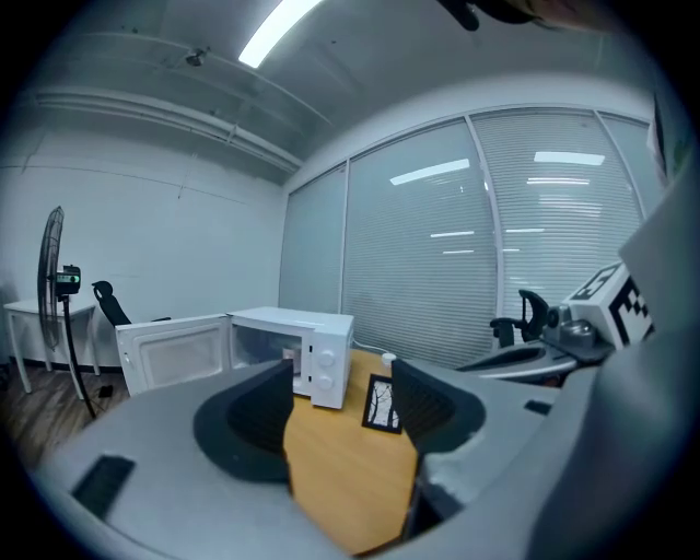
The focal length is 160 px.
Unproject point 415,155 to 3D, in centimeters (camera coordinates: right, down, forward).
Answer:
(51.0, -95.7, 104.1)

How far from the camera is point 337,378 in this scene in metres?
0.424

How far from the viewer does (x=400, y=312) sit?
3.449ft

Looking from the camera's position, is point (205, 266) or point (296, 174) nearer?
point (205, 266)

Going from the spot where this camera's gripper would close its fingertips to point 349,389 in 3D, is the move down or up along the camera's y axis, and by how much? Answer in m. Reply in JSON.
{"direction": "down", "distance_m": 0.355}

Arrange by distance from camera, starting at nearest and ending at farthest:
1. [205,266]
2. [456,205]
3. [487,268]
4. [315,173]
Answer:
[487,268], [456,205], [205,266], [315,173]

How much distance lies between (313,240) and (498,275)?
1.616m

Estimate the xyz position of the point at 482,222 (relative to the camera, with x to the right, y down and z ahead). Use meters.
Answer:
(0.764, -0.328, 0.760)

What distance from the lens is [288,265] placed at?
202.5 cm

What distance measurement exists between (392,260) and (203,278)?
6.642 feet

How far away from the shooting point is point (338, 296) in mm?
1421

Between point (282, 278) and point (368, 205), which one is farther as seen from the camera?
point (282, 278)

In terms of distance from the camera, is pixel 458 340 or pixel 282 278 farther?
pixel 282 278

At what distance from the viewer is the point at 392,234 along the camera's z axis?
1.139m

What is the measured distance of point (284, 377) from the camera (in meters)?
0.081

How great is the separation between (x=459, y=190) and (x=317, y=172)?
1635 mm

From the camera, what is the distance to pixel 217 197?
1653mm

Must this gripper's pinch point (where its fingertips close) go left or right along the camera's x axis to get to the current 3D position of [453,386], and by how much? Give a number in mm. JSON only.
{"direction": "right", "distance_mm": 32}

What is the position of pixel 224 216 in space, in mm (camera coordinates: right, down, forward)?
(-1585, -822, 1743)

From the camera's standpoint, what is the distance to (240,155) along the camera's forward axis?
1.827m

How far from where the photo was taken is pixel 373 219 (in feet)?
4.112

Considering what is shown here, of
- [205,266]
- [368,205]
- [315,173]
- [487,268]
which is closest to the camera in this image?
[487,268]

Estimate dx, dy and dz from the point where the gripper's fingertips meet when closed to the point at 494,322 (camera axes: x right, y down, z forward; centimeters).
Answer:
(56.9, 11.3, 40.6)

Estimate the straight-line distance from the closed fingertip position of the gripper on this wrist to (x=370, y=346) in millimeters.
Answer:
1166

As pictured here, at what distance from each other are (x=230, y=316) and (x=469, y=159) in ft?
5.084

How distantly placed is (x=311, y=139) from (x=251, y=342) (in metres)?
2.825

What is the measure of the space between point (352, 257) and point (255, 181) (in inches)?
80.44
